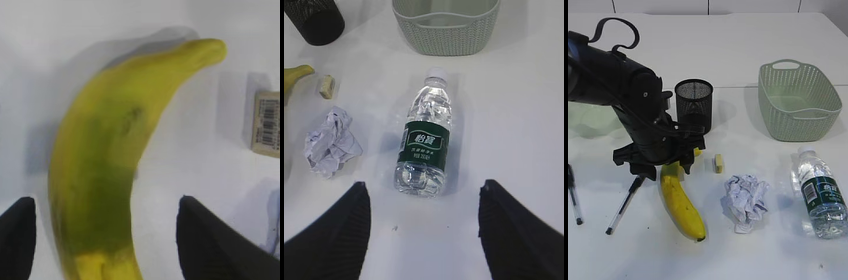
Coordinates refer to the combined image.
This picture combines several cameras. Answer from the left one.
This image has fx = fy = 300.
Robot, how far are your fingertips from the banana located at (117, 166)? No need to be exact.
Roughly 2 centimetres
